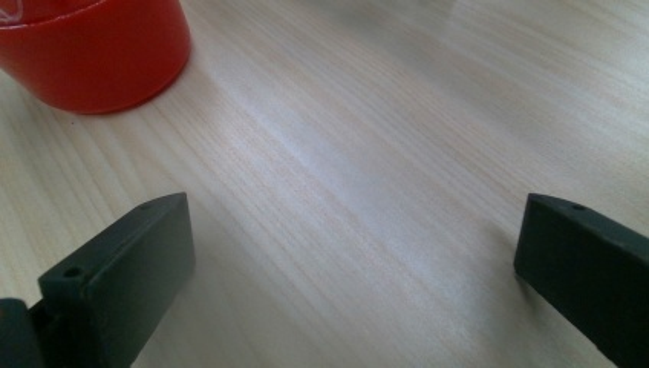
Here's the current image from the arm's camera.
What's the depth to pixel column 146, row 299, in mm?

65 mm

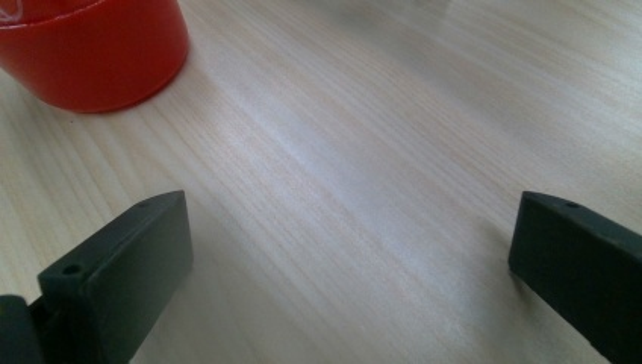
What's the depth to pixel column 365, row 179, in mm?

110 mm

